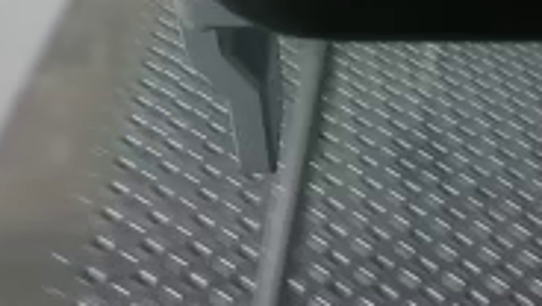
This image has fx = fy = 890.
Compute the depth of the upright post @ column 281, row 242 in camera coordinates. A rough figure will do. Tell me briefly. About 32 cm.
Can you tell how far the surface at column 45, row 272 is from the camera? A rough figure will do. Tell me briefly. About 37 cm from the camera.
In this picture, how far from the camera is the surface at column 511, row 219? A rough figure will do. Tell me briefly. 43 cm.
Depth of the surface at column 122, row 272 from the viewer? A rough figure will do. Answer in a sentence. It's about 38 cm away.
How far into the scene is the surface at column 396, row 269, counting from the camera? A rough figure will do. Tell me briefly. Around 39 cm.
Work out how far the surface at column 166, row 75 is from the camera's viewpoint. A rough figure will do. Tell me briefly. Close to 52 cm.
